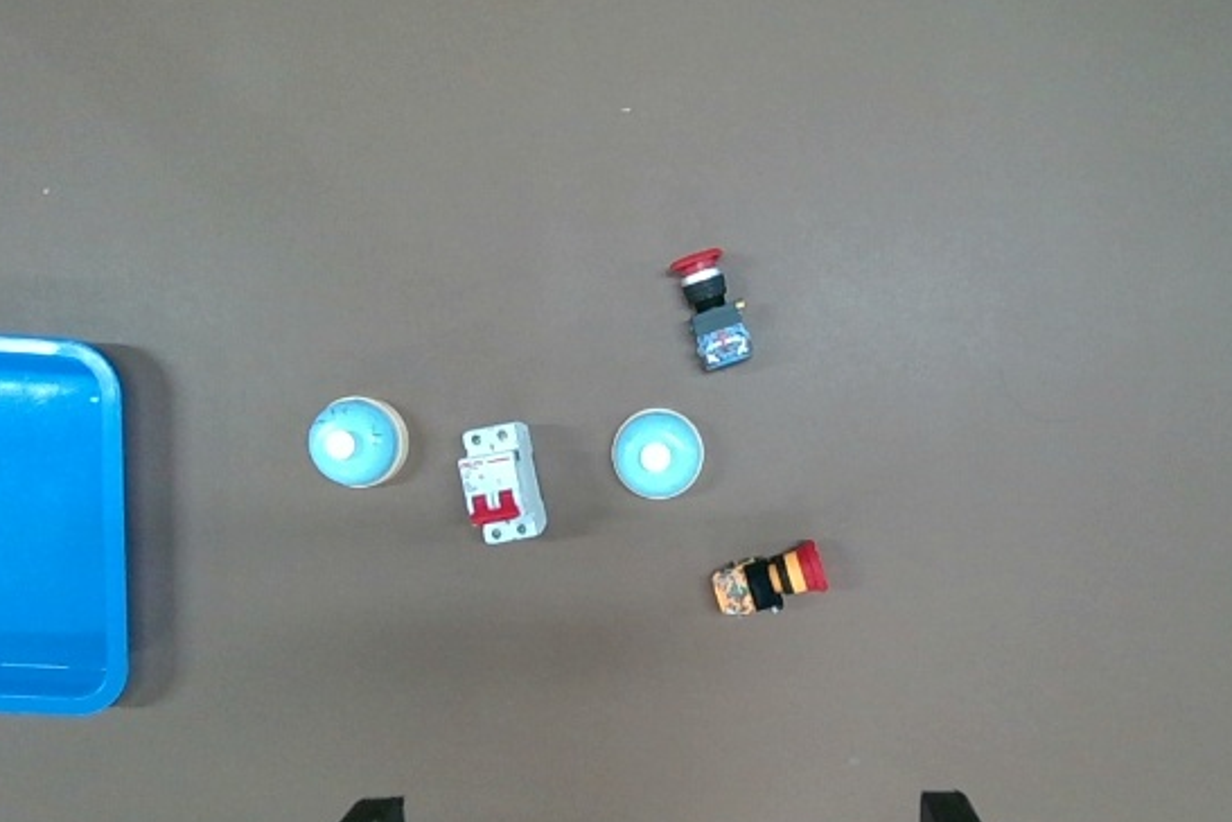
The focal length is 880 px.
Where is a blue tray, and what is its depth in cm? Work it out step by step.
Location: (62, 583)
Opposite edges: (60, 339), (60, 714)
Span in pixels = 714 - 339 = 375 px
Real span ≈ 26.2 cm
Depth = focal length · real span / span in pixels = 880 · 26.2 / 375 = 61.5 cm
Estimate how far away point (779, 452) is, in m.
0.63
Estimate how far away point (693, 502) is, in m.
0.63
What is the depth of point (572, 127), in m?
0.60
